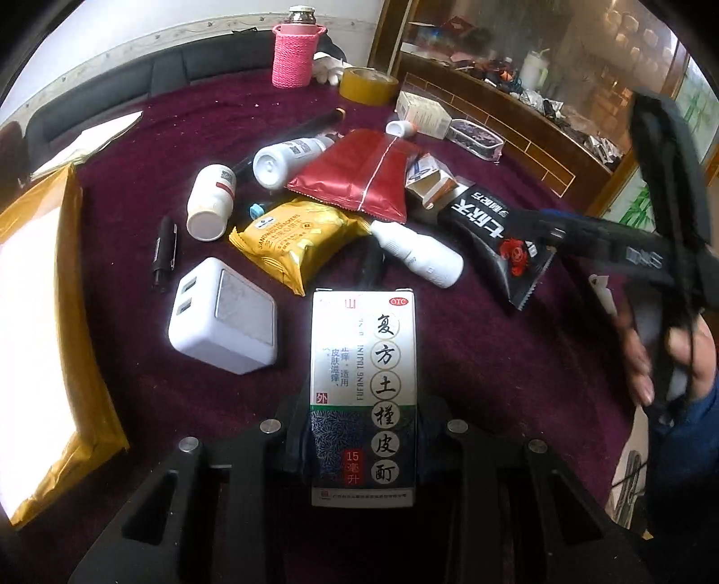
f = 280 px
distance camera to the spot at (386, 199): 19.4 centimeters
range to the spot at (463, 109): 88.3 centimeters
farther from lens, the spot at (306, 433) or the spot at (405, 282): The spot at (405, 282)
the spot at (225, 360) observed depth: 12.0 centimeters
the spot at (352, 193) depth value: 19.6 centimeters
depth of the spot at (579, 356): 20.1 centimeters
